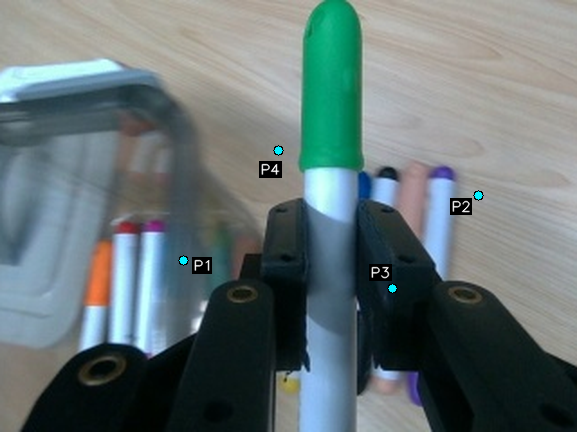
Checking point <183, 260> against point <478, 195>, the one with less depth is point <183, 260>.
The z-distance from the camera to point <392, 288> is 7.5 centimetres.
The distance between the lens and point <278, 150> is 28.1 centimetres.
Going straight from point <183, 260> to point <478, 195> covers 18.2 centimetres.
